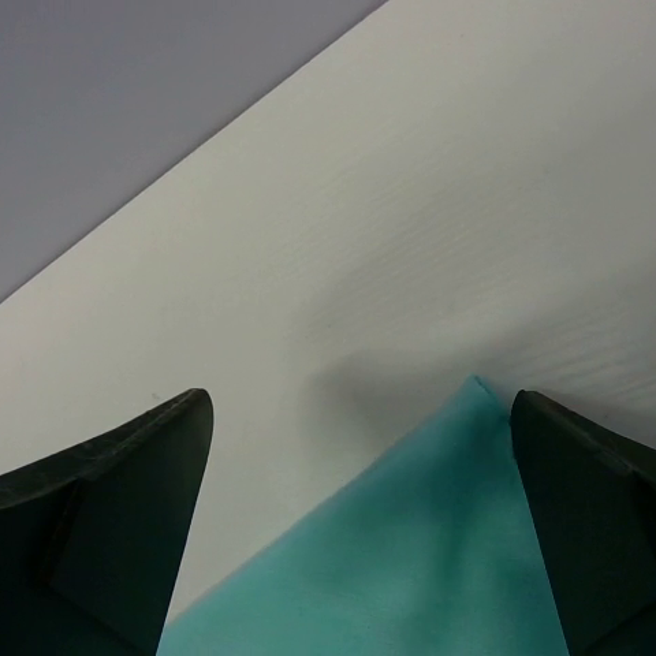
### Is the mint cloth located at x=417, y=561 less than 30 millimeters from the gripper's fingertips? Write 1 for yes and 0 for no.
0

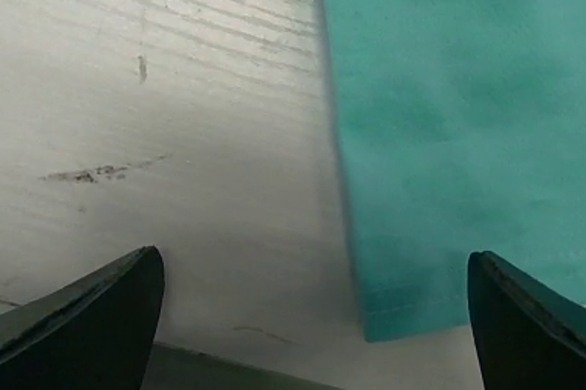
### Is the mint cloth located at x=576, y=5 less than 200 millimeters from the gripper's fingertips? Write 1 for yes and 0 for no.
1

